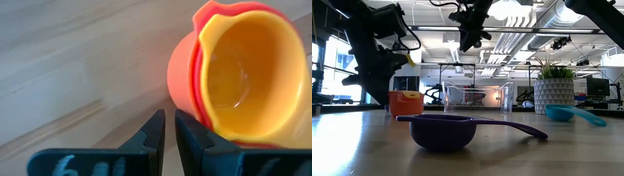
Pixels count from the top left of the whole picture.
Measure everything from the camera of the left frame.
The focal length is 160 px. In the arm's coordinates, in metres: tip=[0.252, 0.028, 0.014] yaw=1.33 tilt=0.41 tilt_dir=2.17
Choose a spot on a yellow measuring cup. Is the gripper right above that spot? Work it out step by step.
Yellow measuring cup: at (246, 73)
Spot straight below the gripper: (159, 110)
Error right in the picture ≈ 0.056 m
Error up in the picture ≈ 0.030 m
Picture right, in the arm's axes = (cos(yaw), sin(yaw)) = (cos(1.33), sin(1.33)) = (0.238, 0.971)
Picture up, in the arm's axes = (-sin(yaw), cos(yaw)) = (-0.971, 0.238)
Move = error right × picture right + error up × picture up = 0.056 × (0.238, 0.971) + 0.030 × (-0.971, 0.238) = (-0.016, 0.062) m
Target = tip + move = (0.252, 0.028) + (-0.016, 0.062) = (0.236, 0.090) m
Length of the move = √((-0.016)² + 0.062²) = 0.064 m
Lined up (within 0.02 m)? 0.064 ≥ 0.02, so no
